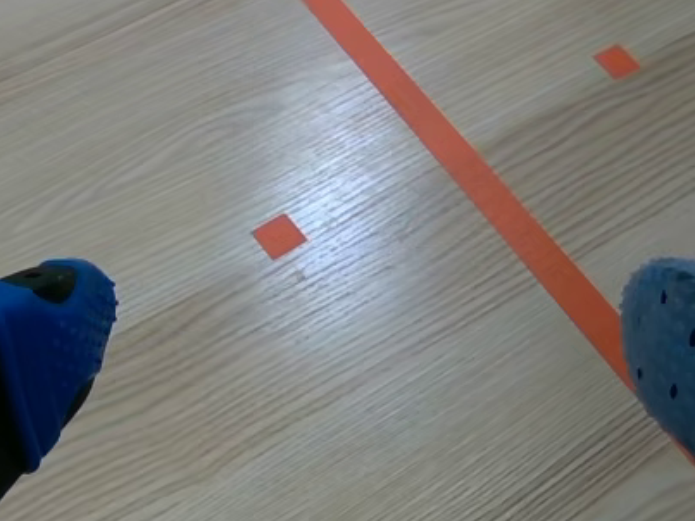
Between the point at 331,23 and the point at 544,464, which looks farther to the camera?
the point at 331,23

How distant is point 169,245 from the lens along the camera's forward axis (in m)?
0.333

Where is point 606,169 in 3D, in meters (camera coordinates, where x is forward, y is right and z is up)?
(0.352, 0.132, 0.046)

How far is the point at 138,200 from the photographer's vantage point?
13.56 inches

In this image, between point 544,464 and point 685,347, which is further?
point 544,464

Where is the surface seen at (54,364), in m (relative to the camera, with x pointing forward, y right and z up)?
(0.093, -0.041, -0.015)

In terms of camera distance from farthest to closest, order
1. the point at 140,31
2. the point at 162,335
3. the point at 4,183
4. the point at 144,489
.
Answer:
the point at 140,31, the point at 4,183, the point at 162,335, the point at 144,489

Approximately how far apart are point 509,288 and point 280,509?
14.4 cm

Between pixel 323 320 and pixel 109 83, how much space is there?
0.622 ft

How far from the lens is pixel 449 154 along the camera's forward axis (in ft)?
1.171

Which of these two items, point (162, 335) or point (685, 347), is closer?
point (685, 347)

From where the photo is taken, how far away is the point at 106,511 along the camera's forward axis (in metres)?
0.278

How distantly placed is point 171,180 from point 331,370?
132 millimetres

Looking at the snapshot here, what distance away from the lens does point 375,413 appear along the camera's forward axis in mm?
297

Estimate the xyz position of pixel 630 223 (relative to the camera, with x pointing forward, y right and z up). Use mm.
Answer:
(338, 138, 18)

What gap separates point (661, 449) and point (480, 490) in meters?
0.079

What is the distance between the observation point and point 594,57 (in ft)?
1.264

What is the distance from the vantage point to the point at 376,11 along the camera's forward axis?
0.402 meters

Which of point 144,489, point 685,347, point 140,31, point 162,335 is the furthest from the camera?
point 140,31

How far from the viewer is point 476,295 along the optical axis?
32.1 centimetres

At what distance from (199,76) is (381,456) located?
23.1 centimetres

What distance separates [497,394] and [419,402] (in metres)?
0.034

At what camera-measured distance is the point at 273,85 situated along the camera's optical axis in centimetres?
37.8
